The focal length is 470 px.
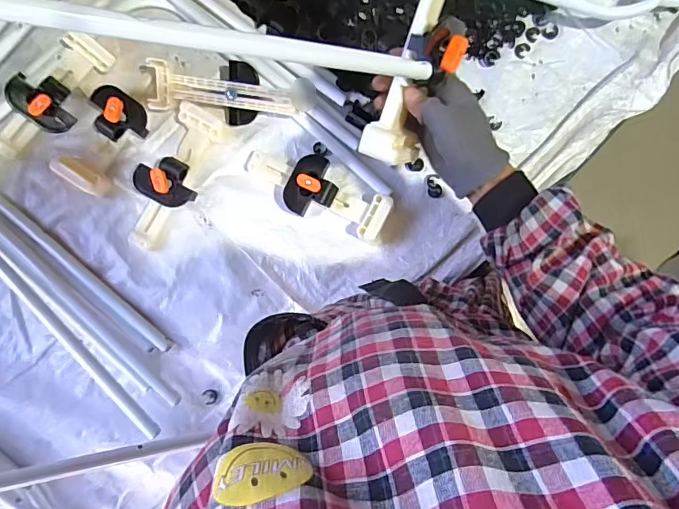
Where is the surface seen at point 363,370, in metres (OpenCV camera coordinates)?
(0.012, 0.054, 0.218)

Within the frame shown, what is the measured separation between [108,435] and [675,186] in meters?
1.515

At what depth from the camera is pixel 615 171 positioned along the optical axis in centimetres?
135.7

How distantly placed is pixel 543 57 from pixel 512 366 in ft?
1.859

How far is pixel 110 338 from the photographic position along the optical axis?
2.063 feet

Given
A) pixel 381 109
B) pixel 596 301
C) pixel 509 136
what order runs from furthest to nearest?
pixel 509 136
pixel 381 109
pixel 596 301

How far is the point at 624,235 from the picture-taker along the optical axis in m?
1.368

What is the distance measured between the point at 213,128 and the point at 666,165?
1.322 meters

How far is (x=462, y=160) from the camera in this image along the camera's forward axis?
41.1cm

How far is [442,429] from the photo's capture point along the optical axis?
0.173 meters

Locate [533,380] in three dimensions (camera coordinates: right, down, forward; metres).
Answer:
(0.083, 0.054, 0.194)

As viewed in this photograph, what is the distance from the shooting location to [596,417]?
0.186 meters

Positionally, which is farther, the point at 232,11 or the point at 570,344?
the point at 232,11

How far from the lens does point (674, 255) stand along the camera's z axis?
4.111ft

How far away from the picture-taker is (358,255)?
618mm

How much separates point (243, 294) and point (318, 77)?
0.985ft

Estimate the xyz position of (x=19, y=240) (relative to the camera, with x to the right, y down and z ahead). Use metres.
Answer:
(-0.420, -0.018, 0.641)

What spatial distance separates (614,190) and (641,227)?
0.134 metres

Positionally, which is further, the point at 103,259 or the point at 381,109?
the point at 103,259

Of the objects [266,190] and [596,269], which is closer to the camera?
[596,269]

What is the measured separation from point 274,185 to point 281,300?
0.156 m

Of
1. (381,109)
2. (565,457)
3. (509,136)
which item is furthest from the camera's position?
(509,136)

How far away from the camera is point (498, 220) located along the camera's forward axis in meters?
0.419
